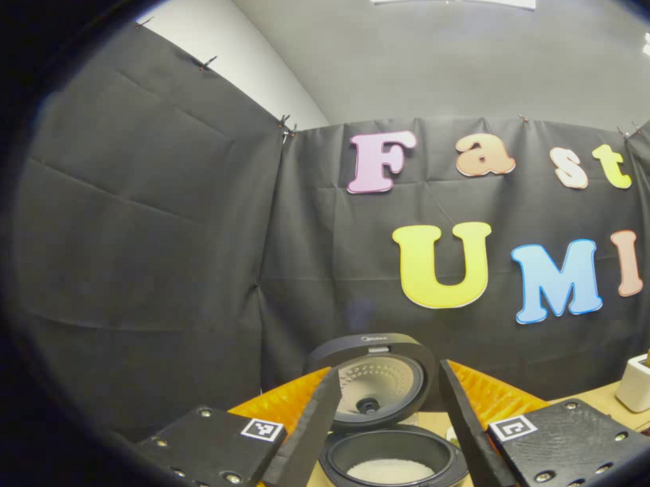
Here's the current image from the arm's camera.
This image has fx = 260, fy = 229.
1. Using depth, how far is pixel [533, 299] from pixel [498, 272]?
A. 167 mm B. 76 mm
A
2. Give the depth of pixel [298, 401] relative to the camera.
A. 60 mm B. 171 mm C. 121 mm D. 85 mm
C
3. Can you tell if pixel [333, 347] is more than 200 mm away from the camera?
A. Yes B. No
A
4. Seen from the camera, which is farther off, pixel [329, 218] or pixel [533, 299]?
A. pixel [329, 218] B. pixel [533, 299]
A
5. Camera-to-pixel [217, 108] range?
A. 3508 mm B. 1378 mm C. 863 mm D. 2198 mm
C
6. How far does the camera sit from pixel [498, 272]?
A. 145 mm B. 1456 mm C. 675 mm D. 313 mm
C
7. Is pixel [354, 221] more than 2000 mm from where the picture was taken?
A. Yes B. No
B
